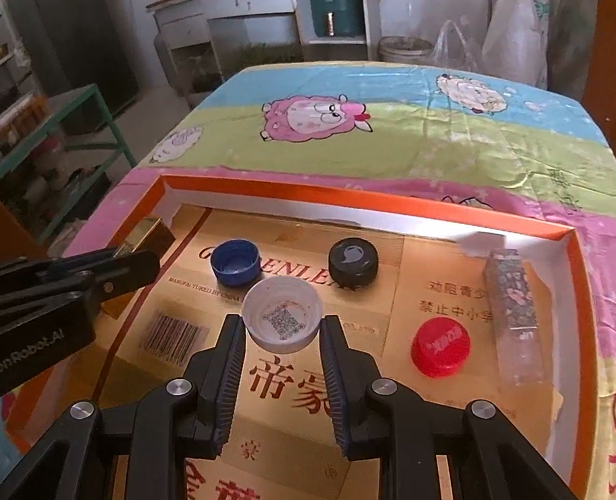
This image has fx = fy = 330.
**Question:** How far off is the gold case located at (149,233) from whoever took this picture? (Unit: m) Digits only.
**Answer:** 0.164

**Question:** Compute the depth of the point at (65,399) in camera coordinates. (Unit: m) Digits only.
**Answer:** 0.154

**Question:** Estimate how far from the lens the cartoon-sheep cloth located at (396,141) is. (Unit: m) Digits only.
**Answer:** 0.278

**Question:** Depth estimate for the blue cap located at (234,263), please. (Unit: m) Digits only.
**Answer:** 0.200

**Question:** camera to the red cap located at (439,345) distance pls
(Unit: m) Digits only.
**Answer:** 0.145

**Question:** Looking at this photo, what's the depth of the point at (55,28)? (Unit: m) Digits only.
**Answer:** 1.327

**Question:** Need depth of the black cap located at (353,263) from the camera. (Unit: m) Digits only.
**Answer:** 0.186

**Question:** How much farther into the scene does the point at (67,401) lie than the white bottle cap located at (282,312)? (Unit: m) Digits only.
**Answer:** 0.028

